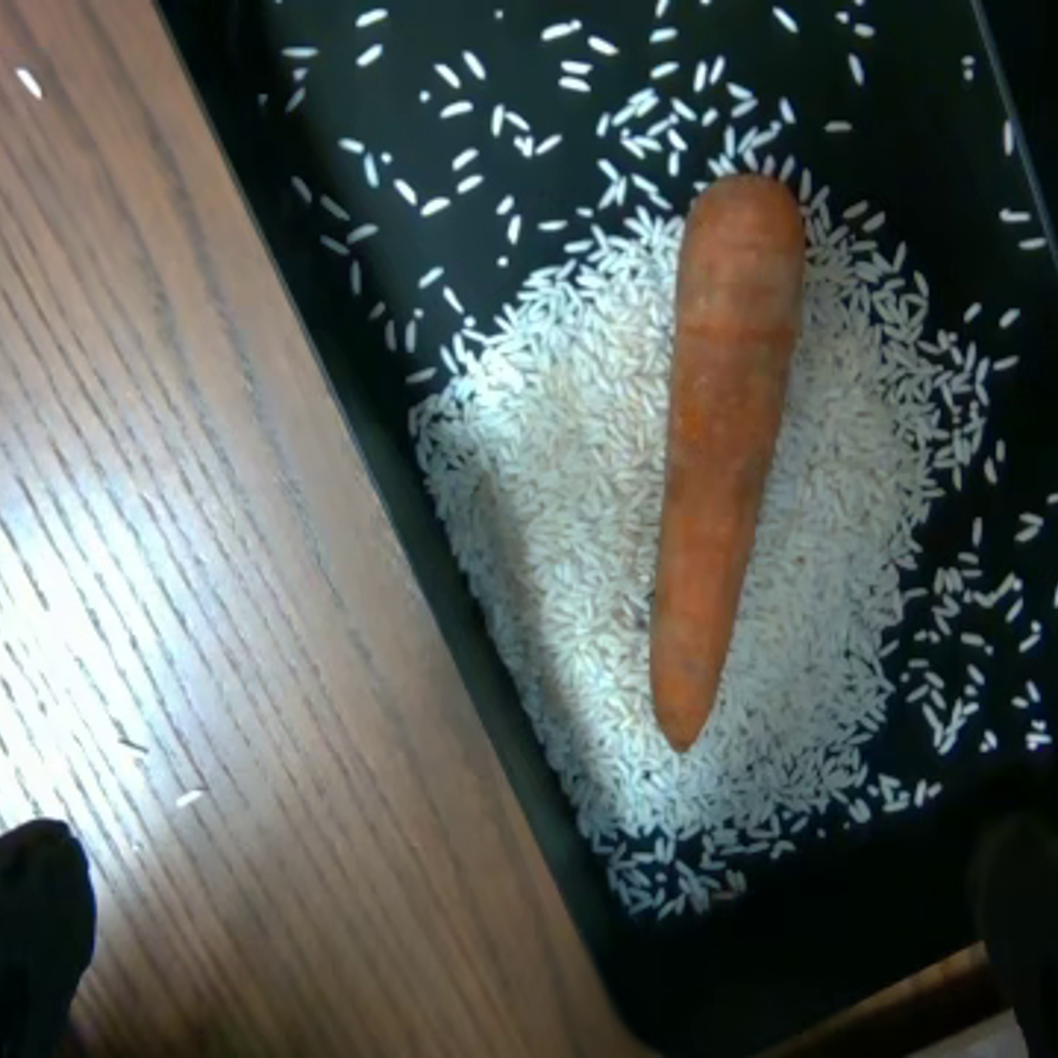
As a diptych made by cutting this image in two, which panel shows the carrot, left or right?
right
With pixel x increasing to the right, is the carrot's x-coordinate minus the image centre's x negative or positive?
positive
